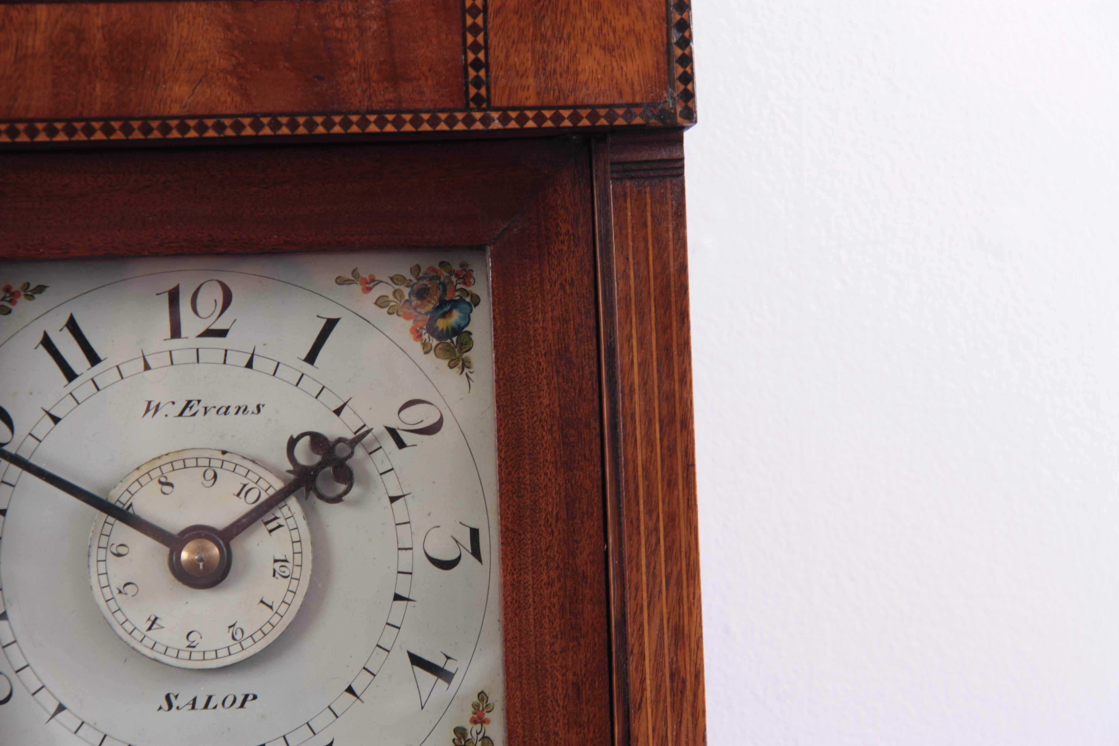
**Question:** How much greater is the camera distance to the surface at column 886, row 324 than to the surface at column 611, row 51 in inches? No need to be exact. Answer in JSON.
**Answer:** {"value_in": 7}

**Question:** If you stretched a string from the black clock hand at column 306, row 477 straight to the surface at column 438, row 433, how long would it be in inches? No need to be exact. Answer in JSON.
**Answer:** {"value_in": 2}

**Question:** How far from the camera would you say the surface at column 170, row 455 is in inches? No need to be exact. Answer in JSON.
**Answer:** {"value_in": 16}

